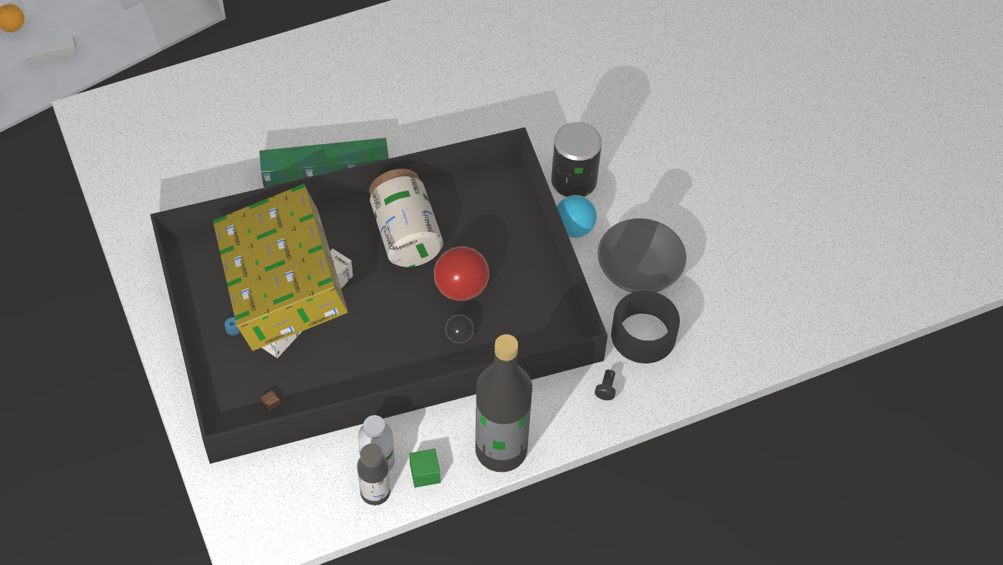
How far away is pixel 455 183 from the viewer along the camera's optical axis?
2.582m

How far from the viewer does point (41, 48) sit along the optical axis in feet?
11.699

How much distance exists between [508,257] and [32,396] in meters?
1.297

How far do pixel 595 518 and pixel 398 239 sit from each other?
0.999 meters

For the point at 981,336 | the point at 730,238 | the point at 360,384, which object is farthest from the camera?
the point at 981,336

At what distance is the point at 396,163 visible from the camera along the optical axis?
8.279 ft

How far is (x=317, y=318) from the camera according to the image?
91.67 inches

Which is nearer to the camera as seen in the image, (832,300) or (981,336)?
(832,300)

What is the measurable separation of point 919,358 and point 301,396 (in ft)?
5.166

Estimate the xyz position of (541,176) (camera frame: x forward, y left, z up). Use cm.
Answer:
(250.4, -6.3, 16.5)

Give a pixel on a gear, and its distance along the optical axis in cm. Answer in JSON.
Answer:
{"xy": [231, 326], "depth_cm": 241.0}

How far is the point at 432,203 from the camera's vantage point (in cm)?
256.0

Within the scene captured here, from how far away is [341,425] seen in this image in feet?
7.661

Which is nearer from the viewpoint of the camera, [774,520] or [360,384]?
[360,384]

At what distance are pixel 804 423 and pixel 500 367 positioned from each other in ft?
4.529

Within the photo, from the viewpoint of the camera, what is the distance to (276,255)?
236.2 cm

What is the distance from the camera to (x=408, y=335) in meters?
2.429

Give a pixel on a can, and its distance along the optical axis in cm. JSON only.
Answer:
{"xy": [576, 159], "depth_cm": 248.4}

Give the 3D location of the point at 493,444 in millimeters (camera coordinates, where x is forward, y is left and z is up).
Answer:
(2245, 10, -227)
